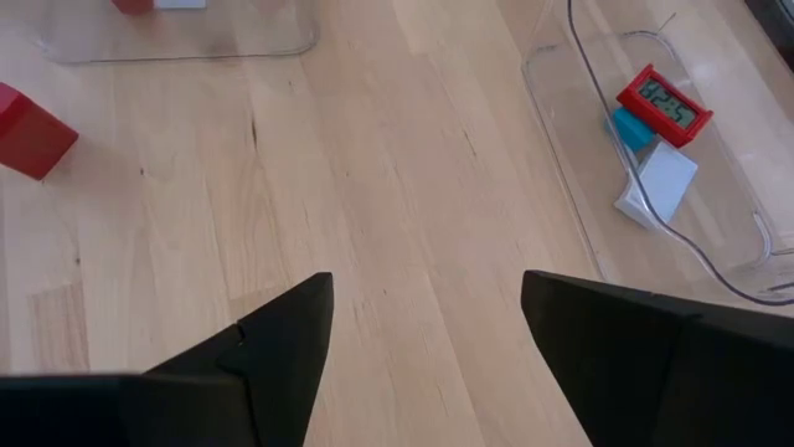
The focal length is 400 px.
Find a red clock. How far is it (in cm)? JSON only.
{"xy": [671, 113], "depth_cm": 30.9}
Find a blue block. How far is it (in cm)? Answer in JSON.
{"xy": [638, 134], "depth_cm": 32.2}
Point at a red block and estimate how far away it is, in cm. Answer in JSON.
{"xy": [37, 138], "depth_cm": 28.4}
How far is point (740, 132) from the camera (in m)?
0.348
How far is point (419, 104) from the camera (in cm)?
33.7
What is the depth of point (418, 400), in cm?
27.1
